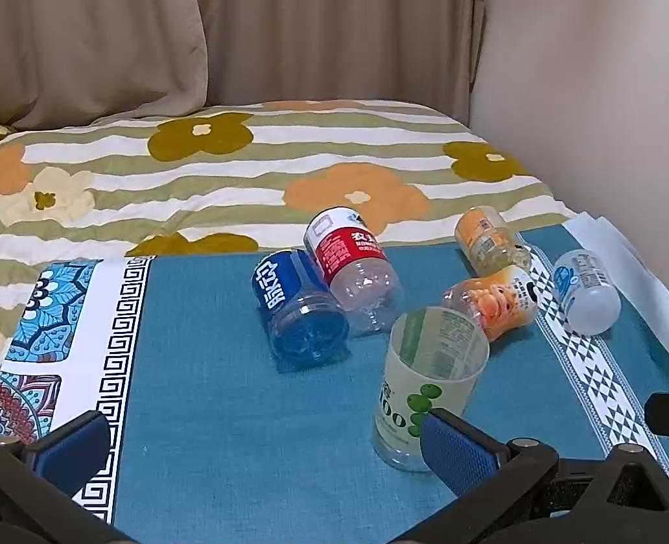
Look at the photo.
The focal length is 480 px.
Estimate the camera's range to the point at (x=436, y=112). Answer: 145 centimetres.
Estimate the camera's range to the point at (x=535, y=154). Answer: 127 centimetres.
Estimate the camera's range to the point at (x=667, y=286). Answer: 86 centimetres.
Estimate the camera's range to the point at (x=82, y=355). Answer: 38 centimetres.
Estimate the camera's range to the point at (x=193, y=501). Answer: 29 centimetres.
Estimate the camera's range to the point at (x=343, y=325). Answer: 38 centimetres.
Estimate how far from the lens the point at (x=238, y=529) is. Answer: 28 centimetres.
Please determine how far apart the point at (x=535, y=154) and the point at (x=193, y=501) are. Answer: 128 centimetres.
